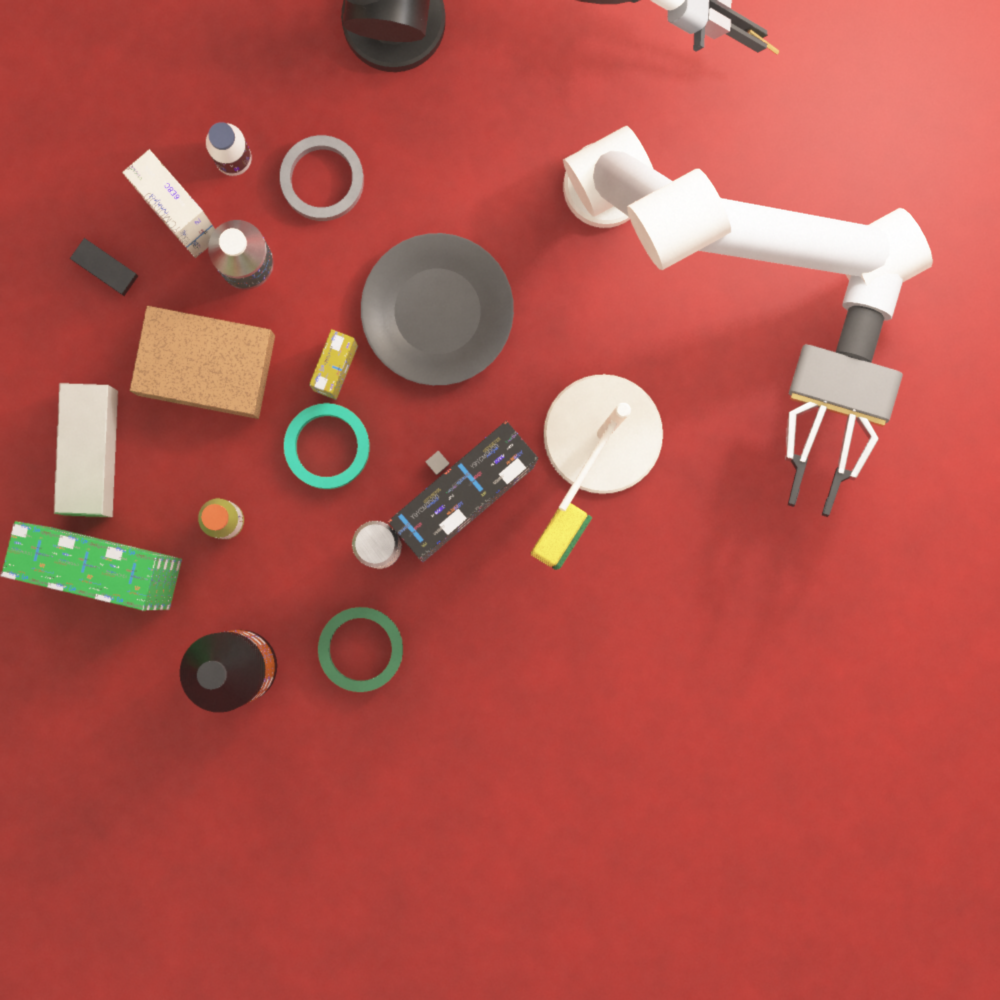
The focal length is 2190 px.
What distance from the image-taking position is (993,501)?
267.5 centimetres

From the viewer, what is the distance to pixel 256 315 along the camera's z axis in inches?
105.19

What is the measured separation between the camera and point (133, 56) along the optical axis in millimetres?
2684

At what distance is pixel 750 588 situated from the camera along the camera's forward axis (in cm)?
266.6

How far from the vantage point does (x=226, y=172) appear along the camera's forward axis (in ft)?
8.735

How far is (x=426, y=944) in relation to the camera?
2.641 m

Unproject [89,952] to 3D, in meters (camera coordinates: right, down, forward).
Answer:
(-0.493, 0.544, 2.635)

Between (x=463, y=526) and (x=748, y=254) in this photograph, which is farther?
(x=463, y=526)

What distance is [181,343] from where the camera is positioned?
8.547 feet

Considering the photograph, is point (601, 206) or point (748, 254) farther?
point (601, 206)

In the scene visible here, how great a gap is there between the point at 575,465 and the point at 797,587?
0.309m

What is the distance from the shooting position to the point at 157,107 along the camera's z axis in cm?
268.1

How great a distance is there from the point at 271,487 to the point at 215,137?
425 mm

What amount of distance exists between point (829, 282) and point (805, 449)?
287mm

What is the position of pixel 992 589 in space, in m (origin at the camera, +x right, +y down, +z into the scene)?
(0.600, 0.109, 2.671)

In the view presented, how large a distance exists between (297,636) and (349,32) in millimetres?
734
